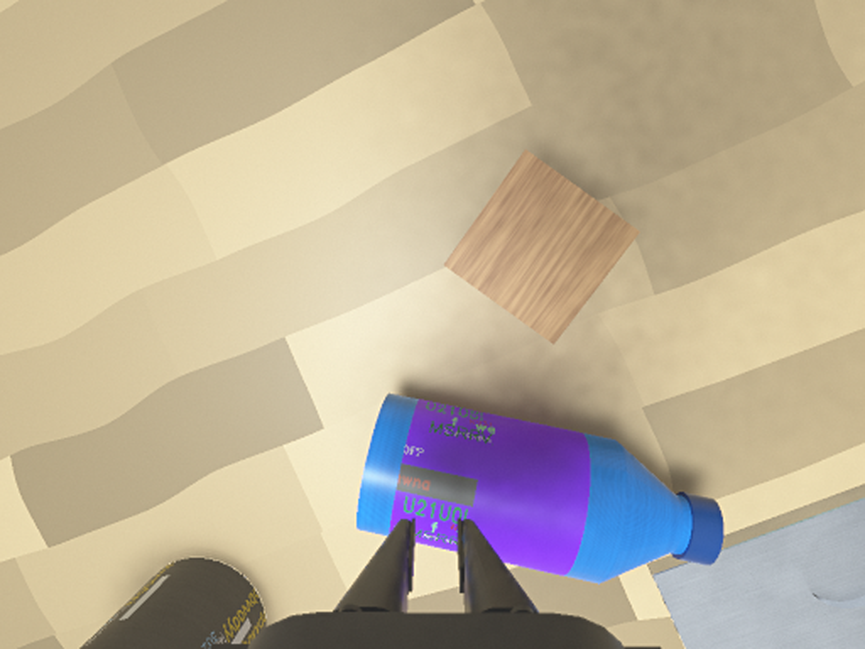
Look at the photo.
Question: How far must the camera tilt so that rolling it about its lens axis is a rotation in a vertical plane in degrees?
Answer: 81

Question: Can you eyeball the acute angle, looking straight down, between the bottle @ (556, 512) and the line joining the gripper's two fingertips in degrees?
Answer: 11

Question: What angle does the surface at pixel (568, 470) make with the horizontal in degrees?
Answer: 45

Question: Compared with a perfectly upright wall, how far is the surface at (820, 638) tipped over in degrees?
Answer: 90

